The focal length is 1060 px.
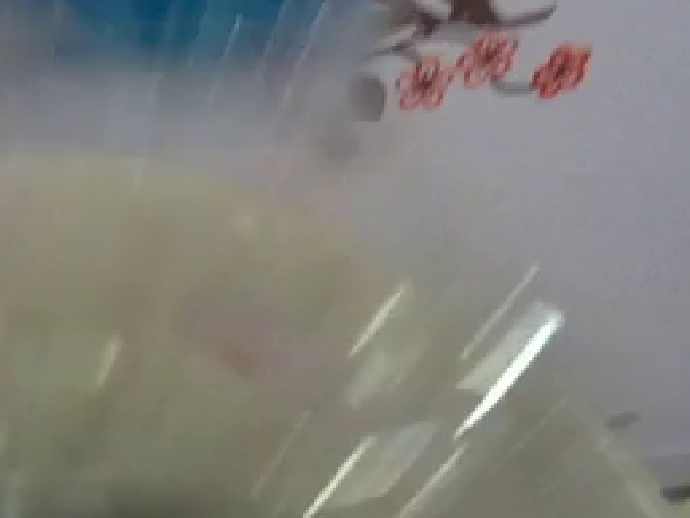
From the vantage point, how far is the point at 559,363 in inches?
20.75

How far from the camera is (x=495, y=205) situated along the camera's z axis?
412 mm

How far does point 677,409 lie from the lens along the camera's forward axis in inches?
24.52

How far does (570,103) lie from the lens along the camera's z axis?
1.272 feet

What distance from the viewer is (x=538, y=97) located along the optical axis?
37.9 cm

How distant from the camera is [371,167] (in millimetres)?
368

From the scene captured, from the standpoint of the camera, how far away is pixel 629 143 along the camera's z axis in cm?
41.9

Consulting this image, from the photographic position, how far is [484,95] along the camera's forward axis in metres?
0.367

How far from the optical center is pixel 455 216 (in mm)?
408
